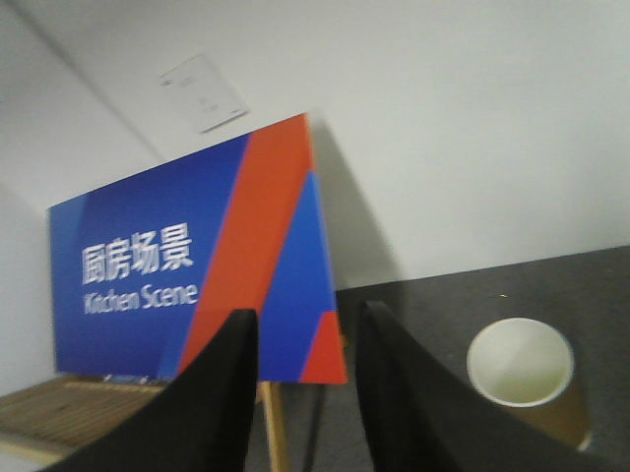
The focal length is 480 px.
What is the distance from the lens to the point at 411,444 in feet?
0.25

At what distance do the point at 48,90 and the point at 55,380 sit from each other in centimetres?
50.2

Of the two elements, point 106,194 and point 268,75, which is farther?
point 106,194

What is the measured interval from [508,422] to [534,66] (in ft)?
1.67

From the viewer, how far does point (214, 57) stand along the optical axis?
607mm

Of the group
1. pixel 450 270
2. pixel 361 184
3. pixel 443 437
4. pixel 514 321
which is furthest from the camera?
pixel 450 270

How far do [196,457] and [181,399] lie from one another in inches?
0.66

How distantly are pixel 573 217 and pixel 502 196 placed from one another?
0.297 feet

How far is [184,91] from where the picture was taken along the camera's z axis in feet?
2.15

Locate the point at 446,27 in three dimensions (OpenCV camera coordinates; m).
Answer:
(0.146, -0.192, 0.498)

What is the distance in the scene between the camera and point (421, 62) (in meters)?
0.53

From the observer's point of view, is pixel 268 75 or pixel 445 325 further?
pixel 445 325

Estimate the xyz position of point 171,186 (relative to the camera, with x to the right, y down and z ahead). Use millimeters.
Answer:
(-187, -41, 694)

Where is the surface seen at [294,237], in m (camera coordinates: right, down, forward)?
(-0.009, 0.026, 0.560)

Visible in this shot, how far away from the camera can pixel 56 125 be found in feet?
2.56

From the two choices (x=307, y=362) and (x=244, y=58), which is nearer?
(x=307, y=362)

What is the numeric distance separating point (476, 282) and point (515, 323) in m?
0.24

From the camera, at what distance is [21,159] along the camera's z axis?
856mm

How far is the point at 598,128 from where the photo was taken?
525 mm

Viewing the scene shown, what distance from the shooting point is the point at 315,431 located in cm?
66.3

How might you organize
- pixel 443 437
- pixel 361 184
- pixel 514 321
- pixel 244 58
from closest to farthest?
pixel 443 437 → pixel 514 321 → pixel 244 58 → pixel 361 184

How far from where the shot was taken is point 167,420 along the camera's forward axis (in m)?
0.07
